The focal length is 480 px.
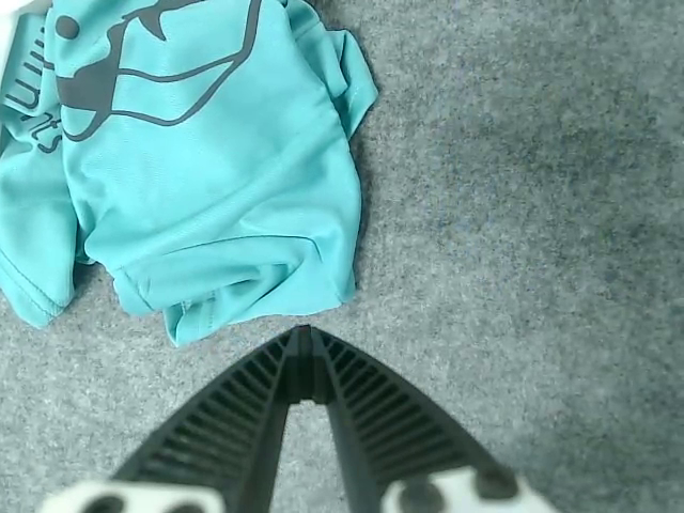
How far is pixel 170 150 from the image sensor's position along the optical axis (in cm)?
22.1

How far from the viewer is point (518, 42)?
9.10 inches

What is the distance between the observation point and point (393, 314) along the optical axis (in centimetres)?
25.3

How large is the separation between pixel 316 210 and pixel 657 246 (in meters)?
0.17

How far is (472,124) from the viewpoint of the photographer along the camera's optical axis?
238 mm

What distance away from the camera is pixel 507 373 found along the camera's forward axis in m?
0.25

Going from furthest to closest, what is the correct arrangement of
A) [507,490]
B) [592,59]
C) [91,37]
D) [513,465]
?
[513,465], [592,59], [91,37], [507,490]

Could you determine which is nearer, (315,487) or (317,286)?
(317,286)

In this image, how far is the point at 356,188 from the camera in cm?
22.8

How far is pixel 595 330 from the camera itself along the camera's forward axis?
0.794ft

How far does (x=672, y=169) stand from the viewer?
0.751 feet

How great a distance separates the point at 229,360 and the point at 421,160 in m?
0.15

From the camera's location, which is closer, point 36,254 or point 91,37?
point 91,37

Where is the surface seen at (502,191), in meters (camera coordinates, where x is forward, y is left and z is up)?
(0.240, -0.081, 0.033)

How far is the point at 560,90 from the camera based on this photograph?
0.23 meters

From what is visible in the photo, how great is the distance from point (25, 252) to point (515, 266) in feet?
0.80

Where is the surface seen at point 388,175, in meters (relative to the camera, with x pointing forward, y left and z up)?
(0.245, -0.025, 0.042)

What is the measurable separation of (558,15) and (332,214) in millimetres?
142

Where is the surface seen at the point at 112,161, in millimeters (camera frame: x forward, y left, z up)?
(230, 108, 46)

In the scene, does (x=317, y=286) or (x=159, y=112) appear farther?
(x=317, y=286)

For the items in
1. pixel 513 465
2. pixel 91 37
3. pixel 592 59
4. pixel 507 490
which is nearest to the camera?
pixel 507 490

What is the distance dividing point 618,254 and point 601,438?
0.09 m

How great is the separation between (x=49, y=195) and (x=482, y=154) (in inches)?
8.42
